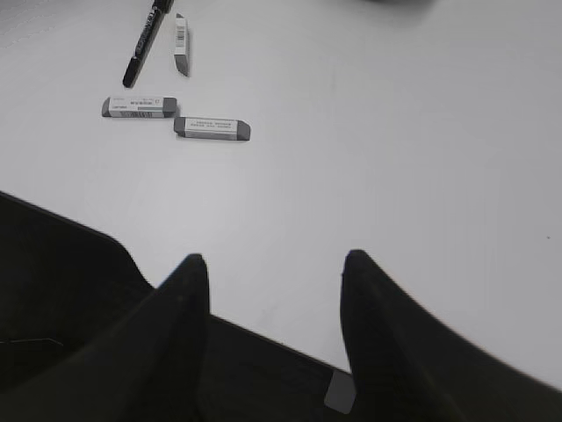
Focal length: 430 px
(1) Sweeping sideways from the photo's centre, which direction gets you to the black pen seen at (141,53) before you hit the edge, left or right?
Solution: left
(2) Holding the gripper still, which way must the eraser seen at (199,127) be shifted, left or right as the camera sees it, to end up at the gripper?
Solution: right
